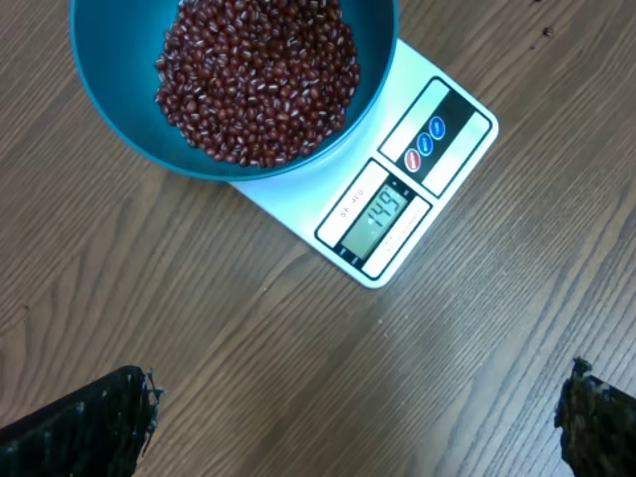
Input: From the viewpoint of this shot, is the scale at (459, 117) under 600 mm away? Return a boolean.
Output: true
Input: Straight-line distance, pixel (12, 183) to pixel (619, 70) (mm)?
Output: 463 mm
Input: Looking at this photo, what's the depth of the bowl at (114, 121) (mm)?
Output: 229 mm
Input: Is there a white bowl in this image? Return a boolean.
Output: false
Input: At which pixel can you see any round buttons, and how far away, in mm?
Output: (425, 142), 295 mm
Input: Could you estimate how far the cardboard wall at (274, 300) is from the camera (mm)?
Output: no cardboard wall visible
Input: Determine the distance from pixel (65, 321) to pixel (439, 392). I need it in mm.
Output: 279 mm
